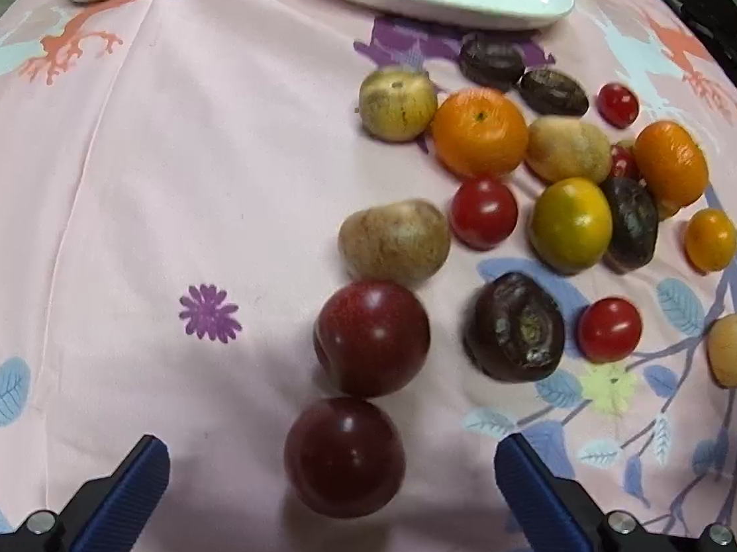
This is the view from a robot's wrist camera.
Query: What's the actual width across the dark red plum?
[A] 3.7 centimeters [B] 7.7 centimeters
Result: A
